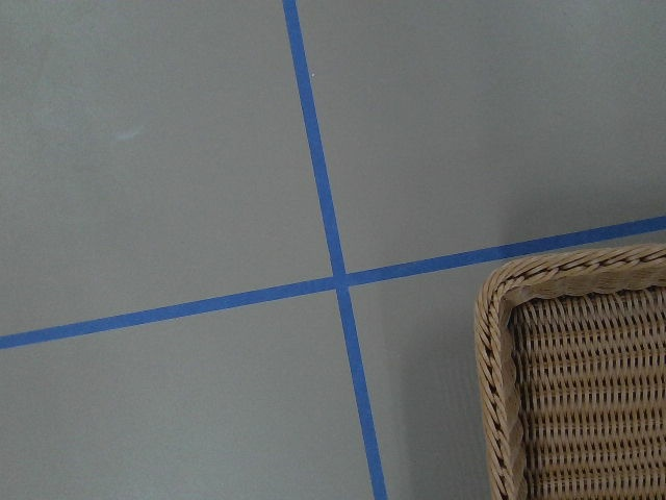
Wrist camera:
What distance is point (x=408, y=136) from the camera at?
~373 mm
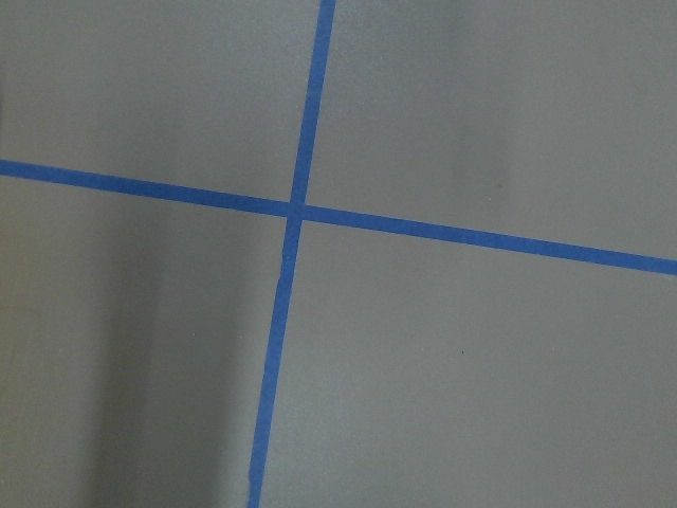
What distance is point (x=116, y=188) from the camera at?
~315 mm
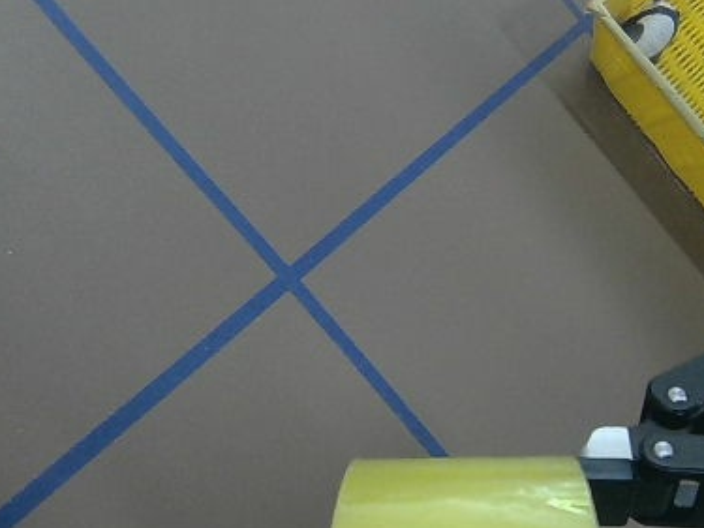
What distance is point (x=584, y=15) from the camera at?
~738 mm
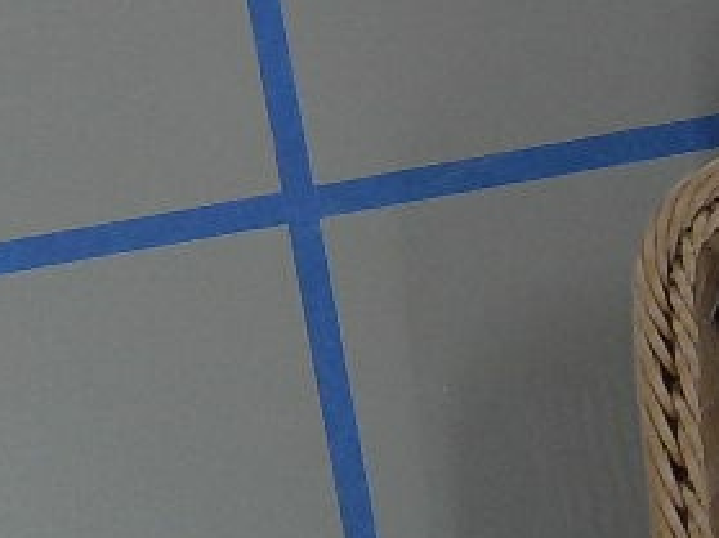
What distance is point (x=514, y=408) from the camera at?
~385 mm
